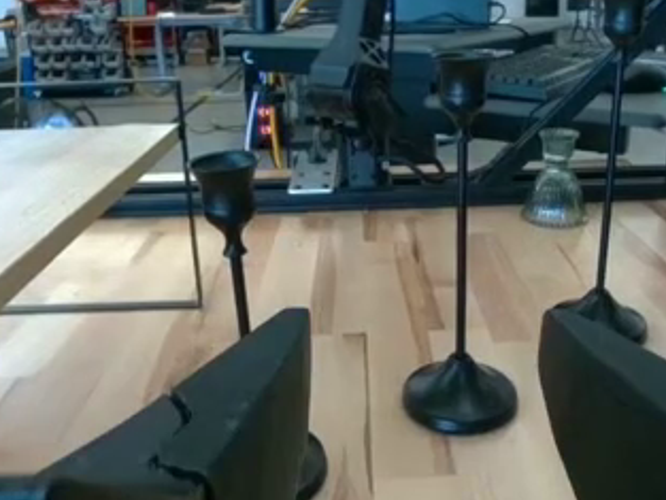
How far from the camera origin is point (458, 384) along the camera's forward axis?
1.269 ft

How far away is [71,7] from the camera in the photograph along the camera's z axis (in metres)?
3.161

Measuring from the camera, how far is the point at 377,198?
26.88 inches

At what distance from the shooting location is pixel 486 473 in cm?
31.6

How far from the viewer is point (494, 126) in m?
0.762

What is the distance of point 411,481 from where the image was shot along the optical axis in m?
0.327

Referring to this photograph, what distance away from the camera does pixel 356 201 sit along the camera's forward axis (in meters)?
0.684

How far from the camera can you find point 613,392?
0.080 metres
